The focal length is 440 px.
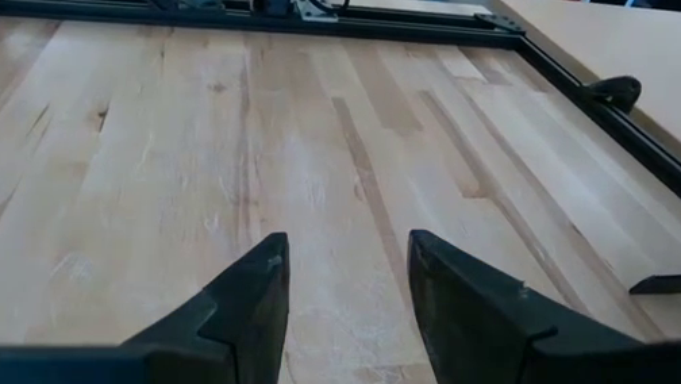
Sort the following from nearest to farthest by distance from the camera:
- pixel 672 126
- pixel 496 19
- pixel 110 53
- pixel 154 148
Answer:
pixel 154 148 → pixel 110 53 → pixel 672 126 → pixel 496 19

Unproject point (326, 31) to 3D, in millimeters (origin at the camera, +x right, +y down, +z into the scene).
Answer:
(-20, -219, 591)

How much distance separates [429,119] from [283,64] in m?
0.18

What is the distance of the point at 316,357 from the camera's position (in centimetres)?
25.4

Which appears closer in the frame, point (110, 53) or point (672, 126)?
point (110, 53)

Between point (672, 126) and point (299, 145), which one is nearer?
point (299, 145)

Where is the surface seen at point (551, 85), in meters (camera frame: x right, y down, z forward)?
(0.279, -0.141, 0.594)

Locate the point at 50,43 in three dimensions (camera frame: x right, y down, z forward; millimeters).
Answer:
(-326, -166, 460)

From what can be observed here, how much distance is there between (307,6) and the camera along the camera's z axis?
58.2 cm

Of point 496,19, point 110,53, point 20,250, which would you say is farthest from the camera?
point 496,19

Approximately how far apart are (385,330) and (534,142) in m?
0.30

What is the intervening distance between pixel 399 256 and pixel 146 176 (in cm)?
20.4

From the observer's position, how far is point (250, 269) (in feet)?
0.26

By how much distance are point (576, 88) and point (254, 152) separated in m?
0.42

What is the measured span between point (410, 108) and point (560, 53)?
0.38 m

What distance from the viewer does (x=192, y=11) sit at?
0.54 m

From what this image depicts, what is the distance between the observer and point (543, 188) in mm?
417

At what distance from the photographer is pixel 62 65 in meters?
0.43

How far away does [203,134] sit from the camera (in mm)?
386

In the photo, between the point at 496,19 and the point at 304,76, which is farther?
the point at 496,19

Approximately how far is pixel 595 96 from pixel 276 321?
1.895 feet

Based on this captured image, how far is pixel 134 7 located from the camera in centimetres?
52.3

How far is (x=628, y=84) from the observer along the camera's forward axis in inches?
21.38
